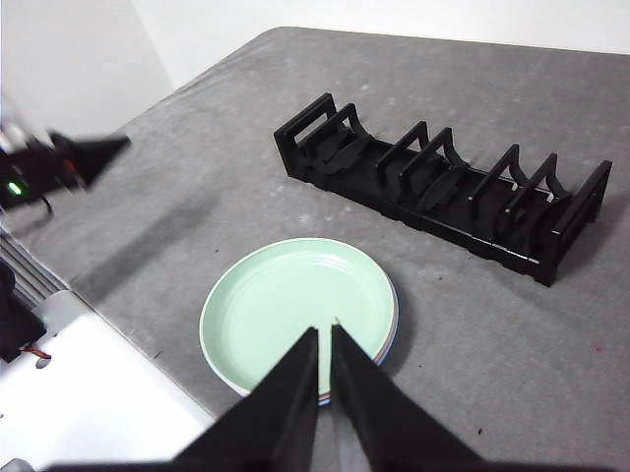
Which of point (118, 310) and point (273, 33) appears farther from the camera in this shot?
point (273, 33)

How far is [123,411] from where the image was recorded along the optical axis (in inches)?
18.38

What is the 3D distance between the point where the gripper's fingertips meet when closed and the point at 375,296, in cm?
36.3

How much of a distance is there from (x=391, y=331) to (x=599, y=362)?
0.181 meters

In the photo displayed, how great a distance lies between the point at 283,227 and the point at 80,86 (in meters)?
1.242

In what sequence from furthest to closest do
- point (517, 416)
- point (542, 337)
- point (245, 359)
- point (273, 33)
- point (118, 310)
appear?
point (273, 33)
point (118, 310)
point (245, 359)
point (542, 337)
point (517, 416)

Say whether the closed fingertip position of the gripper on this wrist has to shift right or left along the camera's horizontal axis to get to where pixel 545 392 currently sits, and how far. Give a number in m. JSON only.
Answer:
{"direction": "right", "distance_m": 0.191}

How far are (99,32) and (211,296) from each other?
1.349 meters

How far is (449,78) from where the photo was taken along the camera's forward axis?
0.776m

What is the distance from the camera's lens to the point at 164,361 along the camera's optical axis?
0.499 meters

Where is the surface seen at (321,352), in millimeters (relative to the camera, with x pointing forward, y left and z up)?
(450, 1, -120)

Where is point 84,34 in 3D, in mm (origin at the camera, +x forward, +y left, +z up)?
(1424, 763, 640)

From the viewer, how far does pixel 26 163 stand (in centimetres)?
47.9

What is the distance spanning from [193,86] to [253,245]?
575 millimetres

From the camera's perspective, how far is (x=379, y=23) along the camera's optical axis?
0.965 meters

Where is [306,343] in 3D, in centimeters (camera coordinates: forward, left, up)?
(11.0, 0.4, -2.7)

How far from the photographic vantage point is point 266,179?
0.698 meters

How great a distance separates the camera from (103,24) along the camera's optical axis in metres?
1.457

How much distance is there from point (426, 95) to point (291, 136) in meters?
0.262

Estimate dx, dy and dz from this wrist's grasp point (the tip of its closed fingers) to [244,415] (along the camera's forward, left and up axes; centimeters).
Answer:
(-4.5, 1.5, -0.2)

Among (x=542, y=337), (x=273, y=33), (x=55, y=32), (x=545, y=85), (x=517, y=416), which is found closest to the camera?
(x=517, y=416)

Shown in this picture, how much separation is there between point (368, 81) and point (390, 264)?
452mm

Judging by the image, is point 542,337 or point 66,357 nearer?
point 542,337

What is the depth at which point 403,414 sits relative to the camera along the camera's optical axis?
78 millimetres

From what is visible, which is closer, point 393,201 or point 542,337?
point 542,337

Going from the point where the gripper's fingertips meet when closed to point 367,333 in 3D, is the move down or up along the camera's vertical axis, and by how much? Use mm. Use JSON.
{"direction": "down", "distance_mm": 72}

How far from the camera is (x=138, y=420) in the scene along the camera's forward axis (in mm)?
456
